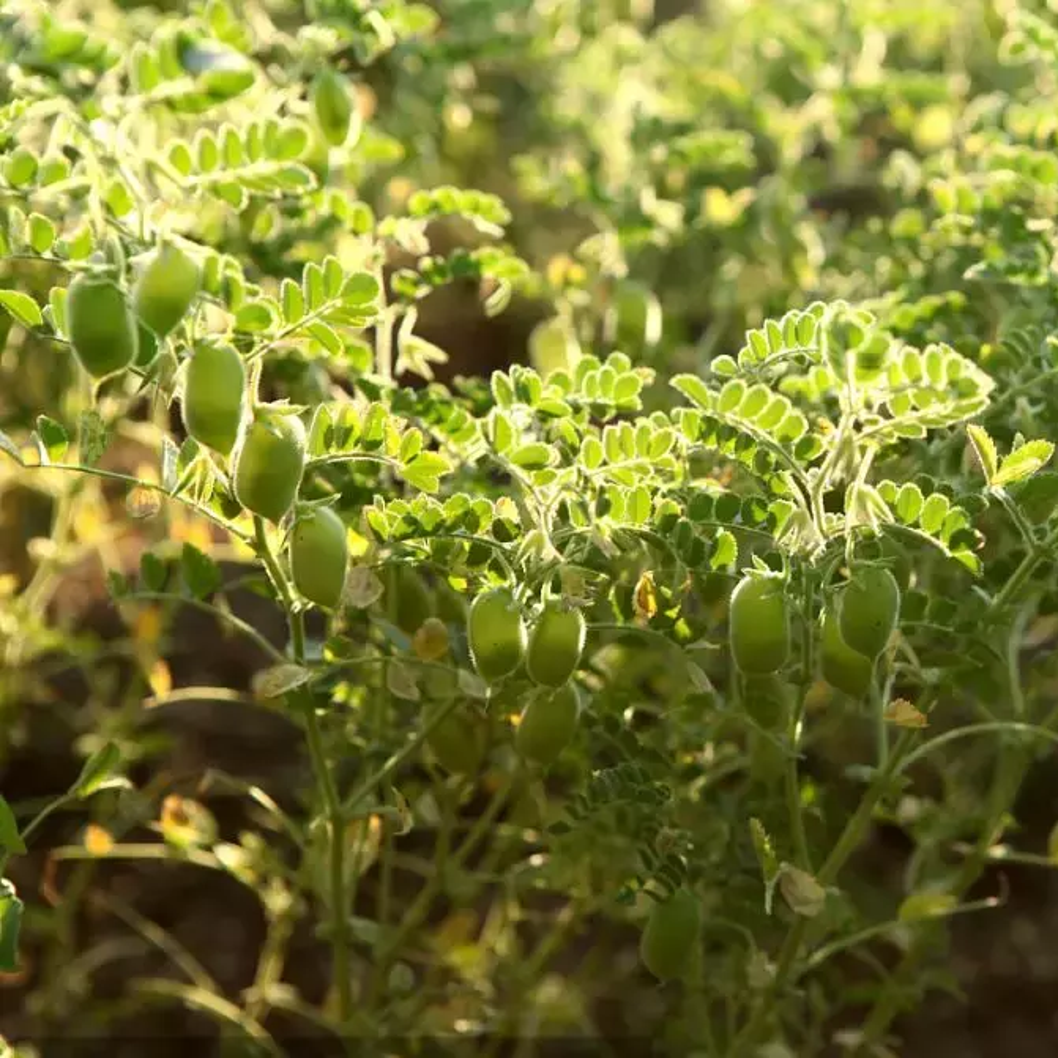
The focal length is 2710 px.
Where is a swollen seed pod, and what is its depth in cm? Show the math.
Pixel: (215, 396)
Endpoints: (215, 342), (215, 450)
Size in the image = 450 - 342 = 108 px
Physical size ≈ 2.1 cm
Distance from the camera = focal length × physical size / size in the image = 2710 × 2.1 / 108 = 52.7 cm
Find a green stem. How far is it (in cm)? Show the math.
Pixel: (319, 778)
Endpoints: (264, 522), (353, 1009)
Size in the image = √((353 - 264)² + (1009 - 522)²) = 495 px
Physical size ≈ 11.5 cm
Distance from the camera = focal length × physical size / size in the image = 2710 × 11.5 / 495 = 63.0 cm
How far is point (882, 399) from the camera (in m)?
0.568
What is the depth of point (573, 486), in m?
0.593
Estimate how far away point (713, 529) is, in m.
0.595
